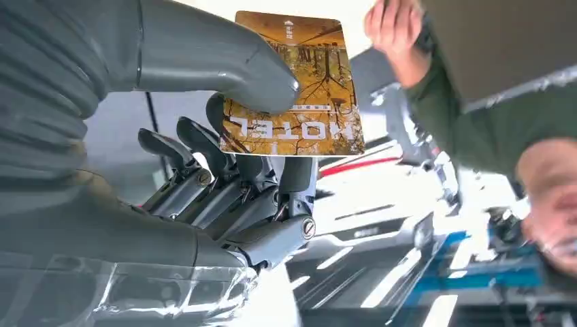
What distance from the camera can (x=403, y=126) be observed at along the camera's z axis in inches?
128.83

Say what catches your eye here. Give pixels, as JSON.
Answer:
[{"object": "yellow-brown hotel card", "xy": [320, 87]}]

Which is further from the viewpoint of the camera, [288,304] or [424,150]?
[288,304]

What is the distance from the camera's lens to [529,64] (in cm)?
23.7

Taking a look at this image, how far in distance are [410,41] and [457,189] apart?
5.338ft

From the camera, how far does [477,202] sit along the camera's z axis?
173.8 centimetres

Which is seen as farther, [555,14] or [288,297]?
[288,297]

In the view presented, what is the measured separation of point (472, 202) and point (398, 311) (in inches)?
82.81

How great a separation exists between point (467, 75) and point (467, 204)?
70.67 inches

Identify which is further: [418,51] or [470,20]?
[418,51]

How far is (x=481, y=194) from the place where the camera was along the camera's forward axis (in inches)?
67.85

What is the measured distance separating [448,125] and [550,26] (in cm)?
50.1

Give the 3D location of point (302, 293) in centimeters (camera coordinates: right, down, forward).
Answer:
(20.8, 202.1, 464.5)

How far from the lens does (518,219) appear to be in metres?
1.716

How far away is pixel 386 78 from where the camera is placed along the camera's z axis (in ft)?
10.223

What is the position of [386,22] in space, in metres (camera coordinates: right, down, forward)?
(0.159, -0.236, 0.480)

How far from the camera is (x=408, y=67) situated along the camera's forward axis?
63.2 centimetres

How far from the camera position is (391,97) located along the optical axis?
3.357 m
